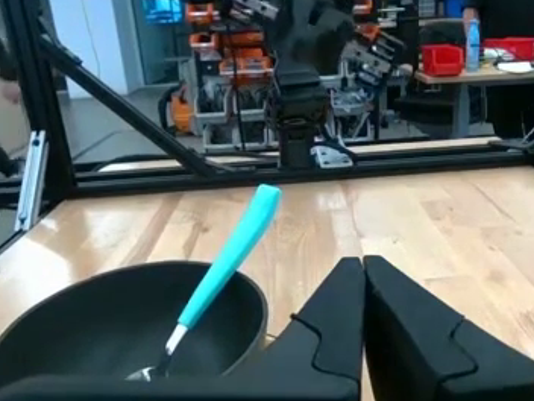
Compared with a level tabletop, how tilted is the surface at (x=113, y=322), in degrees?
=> 55
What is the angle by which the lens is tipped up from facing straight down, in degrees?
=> 69
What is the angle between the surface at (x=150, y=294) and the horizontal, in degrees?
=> 64
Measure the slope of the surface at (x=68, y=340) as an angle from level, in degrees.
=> 58
